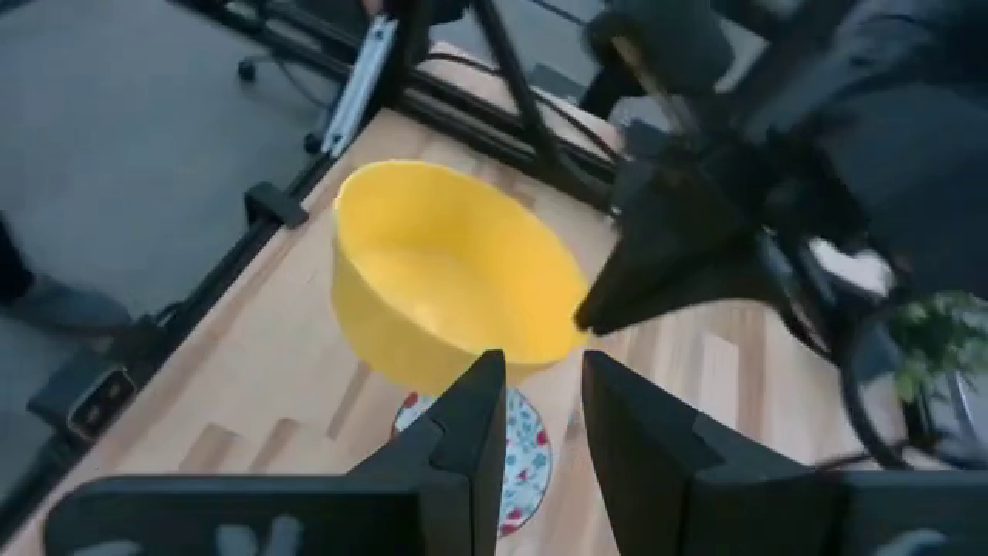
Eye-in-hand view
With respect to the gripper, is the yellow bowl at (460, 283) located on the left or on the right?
left
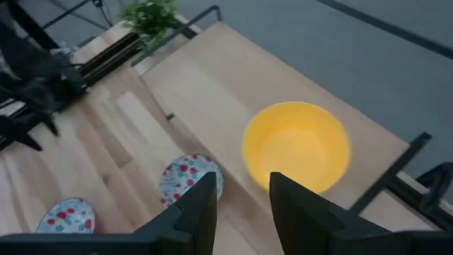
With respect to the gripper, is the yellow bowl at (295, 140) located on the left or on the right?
right
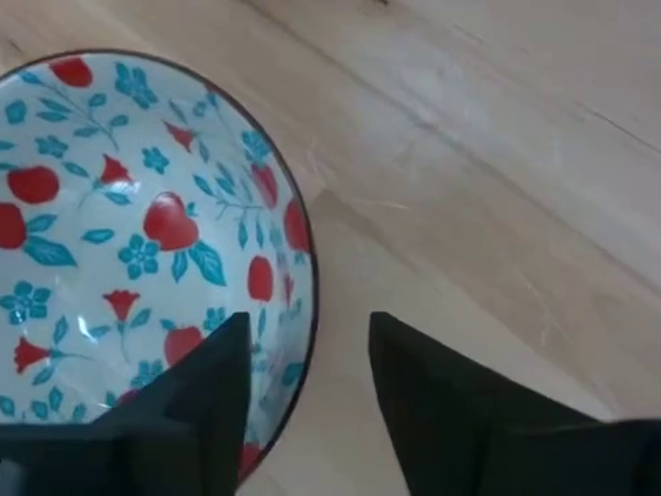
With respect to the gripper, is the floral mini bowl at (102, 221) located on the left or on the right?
left
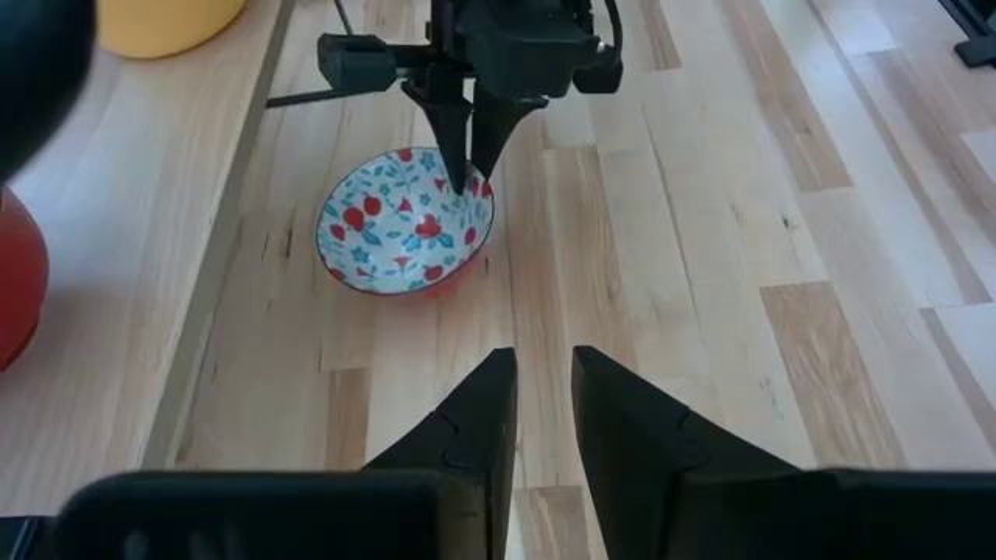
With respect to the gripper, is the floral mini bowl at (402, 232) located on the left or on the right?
left
